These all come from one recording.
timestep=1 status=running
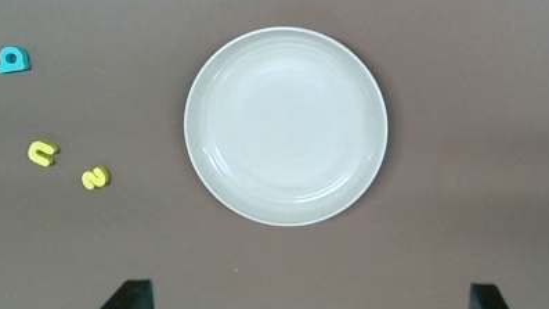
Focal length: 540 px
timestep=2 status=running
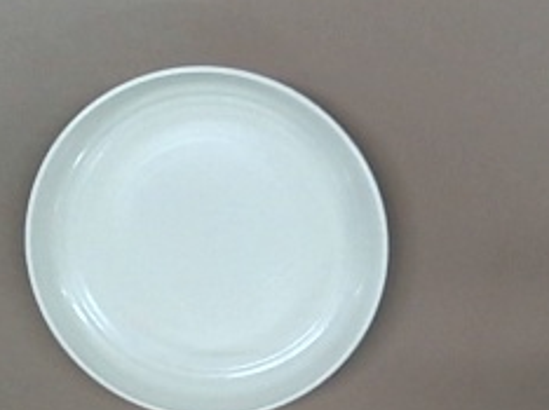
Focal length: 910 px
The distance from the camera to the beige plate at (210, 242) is 20.3 inches.
